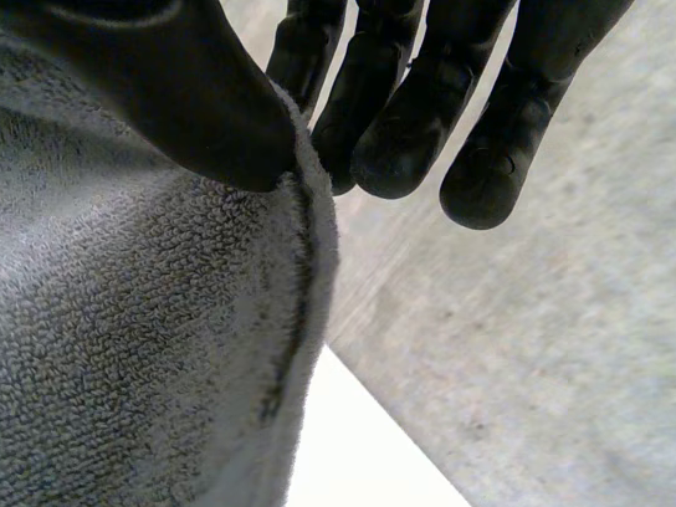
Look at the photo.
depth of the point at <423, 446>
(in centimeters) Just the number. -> 62.1
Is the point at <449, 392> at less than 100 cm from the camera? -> Yes.
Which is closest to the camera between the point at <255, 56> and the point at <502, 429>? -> point at <502, 429>
